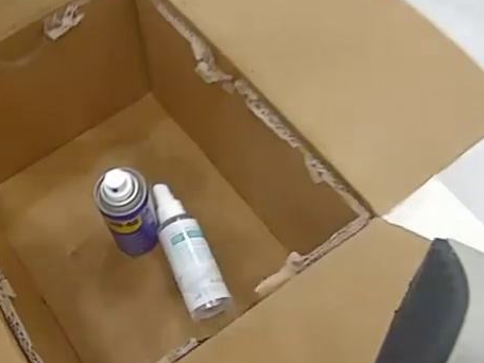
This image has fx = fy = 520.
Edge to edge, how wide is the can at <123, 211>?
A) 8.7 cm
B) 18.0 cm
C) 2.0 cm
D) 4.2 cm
D) 4.2 cm
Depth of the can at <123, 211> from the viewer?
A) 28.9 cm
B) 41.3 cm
B) 41.3 cm
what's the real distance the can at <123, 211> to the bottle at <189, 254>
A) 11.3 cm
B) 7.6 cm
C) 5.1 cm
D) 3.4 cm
B) 7.6 cm
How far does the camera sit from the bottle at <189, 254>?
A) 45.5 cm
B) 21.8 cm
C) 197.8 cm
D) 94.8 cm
A) 45.5 cm
